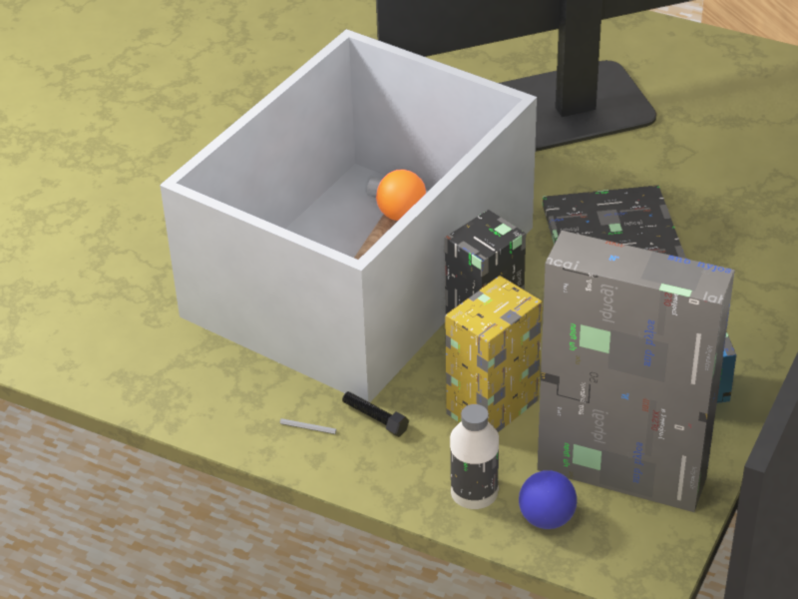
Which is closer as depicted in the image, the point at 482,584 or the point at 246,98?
the point at 246,98

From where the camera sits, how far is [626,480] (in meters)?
2.06

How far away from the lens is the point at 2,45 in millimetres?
2805

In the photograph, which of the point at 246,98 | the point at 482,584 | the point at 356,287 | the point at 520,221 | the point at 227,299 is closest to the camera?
the point at 356,287

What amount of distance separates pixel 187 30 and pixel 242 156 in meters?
0.60

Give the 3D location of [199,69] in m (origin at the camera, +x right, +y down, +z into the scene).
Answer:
(-0.308, -0.355, 2.742)

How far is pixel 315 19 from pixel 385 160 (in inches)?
16.82

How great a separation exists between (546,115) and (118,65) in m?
0.68

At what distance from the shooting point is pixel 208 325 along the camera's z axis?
7.536ft

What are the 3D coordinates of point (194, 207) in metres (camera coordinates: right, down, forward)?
(-0.250, -0.113, 2.163)

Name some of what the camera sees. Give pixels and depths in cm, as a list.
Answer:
- bottle (474, 459): 200.9 cm
- bolt (379, 414): 215.9 cm

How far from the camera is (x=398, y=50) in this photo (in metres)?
2.38

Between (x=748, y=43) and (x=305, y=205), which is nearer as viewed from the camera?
(x=305, y=205)

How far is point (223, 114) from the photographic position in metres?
2.65

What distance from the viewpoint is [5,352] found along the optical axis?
2.28m

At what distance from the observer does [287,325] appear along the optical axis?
7.208ft

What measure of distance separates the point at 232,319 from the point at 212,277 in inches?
2.60

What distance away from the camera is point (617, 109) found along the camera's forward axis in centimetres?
262.0
